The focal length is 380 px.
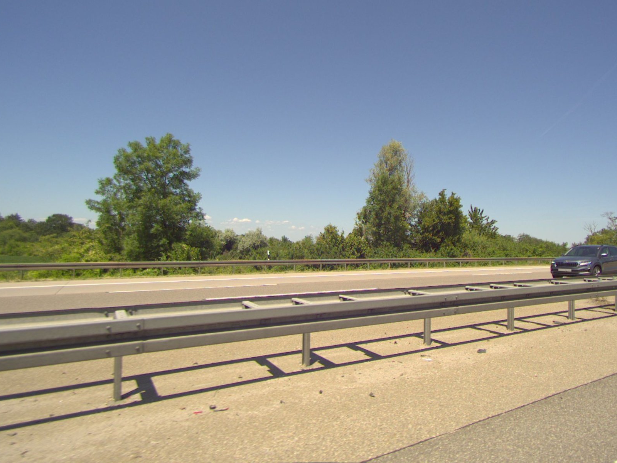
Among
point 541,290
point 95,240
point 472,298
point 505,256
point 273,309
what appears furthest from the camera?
point 505,256

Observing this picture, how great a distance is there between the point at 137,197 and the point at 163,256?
4.28 metres

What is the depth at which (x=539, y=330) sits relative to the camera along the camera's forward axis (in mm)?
6180

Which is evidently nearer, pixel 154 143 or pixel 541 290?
pixel 541 290

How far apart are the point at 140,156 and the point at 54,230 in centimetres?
778

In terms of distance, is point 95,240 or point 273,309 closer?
point 273,309

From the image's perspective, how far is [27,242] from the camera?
83.2 ft

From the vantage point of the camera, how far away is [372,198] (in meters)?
32.2

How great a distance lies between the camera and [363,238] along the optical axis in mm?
31218

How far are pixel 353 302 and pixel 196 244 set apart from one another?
26.8 meters

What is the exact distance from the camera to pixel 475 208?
49.3 m

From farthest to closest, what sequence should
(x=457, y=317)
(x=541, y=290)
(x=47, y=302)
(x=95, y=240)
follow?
(x=95, y=240)
(x=47, y=302)
(x=457, y=317)
(x=541, y=290)

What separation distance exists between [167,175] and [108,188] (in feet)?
15.1

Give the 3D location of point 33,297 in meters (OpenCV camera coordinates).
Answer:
(-7.53, 1.74, 10.75)

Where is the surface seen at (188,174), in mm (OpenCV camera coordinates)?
(-9203, -4191, 29662)

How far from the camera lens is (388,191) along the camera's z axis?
1284 inches

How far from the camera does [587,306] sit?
27.7 ft

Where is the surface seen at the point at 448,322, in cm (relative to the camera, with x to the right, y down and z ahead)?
(255, 159, 680)

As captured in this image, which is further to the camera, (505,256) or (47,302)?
(505,256)

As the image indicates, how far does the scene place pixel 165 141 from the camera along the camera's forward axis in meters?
28.2

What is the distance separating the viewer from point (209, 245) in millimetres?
29080

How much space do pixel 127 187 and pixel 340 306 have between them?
2538 centimetres

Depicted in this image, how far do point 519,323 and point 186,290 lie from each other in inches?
378
